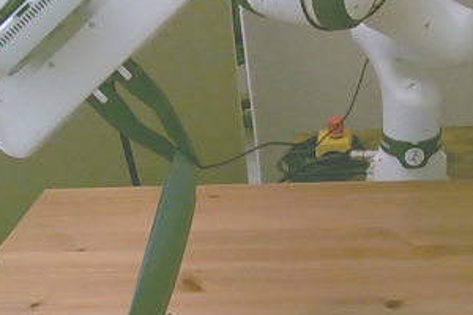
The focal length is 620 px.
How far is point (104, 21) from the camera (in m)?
0.480
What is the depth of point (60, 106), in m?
0.492
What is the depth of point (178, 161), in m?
0.524
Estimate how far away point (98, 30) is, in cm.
48.1
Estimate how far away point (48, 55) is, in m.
0.481
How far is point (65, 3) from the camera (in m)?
0.475
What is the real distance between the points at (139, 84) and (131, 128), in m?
0.037
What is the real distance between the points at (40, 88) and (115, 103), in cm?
5.7
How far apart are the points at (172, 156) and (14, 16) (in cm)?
15.4
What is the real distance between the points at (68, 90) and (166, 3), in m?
0.103
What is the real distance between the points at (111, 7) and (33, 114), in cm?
10.4
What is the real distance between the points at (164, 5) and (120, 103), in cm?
8.6
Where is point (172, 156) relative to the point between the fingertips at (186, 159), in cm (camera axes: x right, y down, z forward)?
-0.9, -0.1, -1.3
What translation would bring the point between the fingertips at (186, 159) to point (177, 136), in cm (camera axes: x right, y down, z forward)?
-0.4, -1.8, -1.7
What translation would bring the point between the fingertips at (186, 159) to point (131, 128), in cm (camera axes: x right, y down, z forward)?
-4.0, -2.3, -2.4
